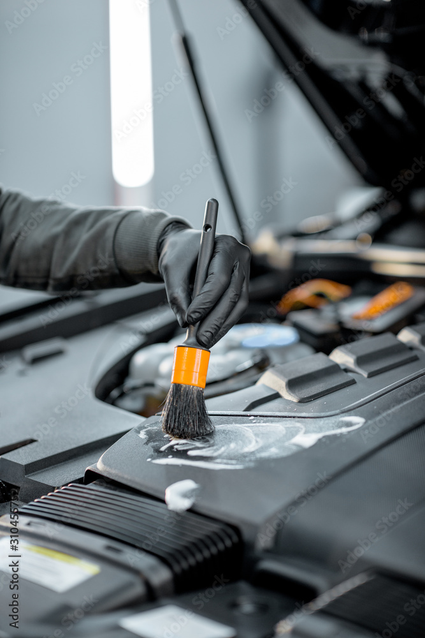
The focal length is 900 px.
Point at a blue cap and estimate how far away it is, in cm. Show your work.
Location: (265, 335)
Edges: (231, 332), (299, 337)
Apparent size = √((299 − 231)² + (337 − 332)²) = 68 px
Physical size ≈ 9.2 cm
Depth = focal length × physical size / apparent size = 900 × 9.2 / 68 = 121.8 cm
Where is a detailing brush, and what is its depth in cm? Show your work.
Location: (192, 356)
Edges: (183, 436), (211, 199)
Apparent size = √((211 − 183)² + (436 − 199)²) = 239 px
Physical size ≈ 22.2 cm
Depth = focal length × physical size / apparent size = 900 × 22.2 / 239 = 83.6 cm
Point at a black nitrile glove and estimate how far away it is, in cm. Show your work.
Location: (216, 286)
Edges: (177, 223), (227, 330)
Apparent size = √((227 − 177)² + (330 − 223)²) = 118 px
Physical size ≈ 12.1 cm
Depth = focal length × physical size / apparent size = 900 × 12.1 / 118 = 92.3 cm
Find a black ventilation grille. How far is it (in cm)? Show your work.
Location: (146, 531)
Edges: (43, 496), (238, 561)
Apparent size = √((238 − 43)² + (561 − 496)²) = 206 px
Physical size ≈ 16.3 cm
Depth = focal length × physical size / apparent size = 900 × 16.3 / 206 = 71.2 cm
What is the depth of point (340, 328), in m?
1.273
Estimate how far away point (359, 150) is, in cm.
159.2
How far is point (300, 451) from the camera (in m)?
0.774
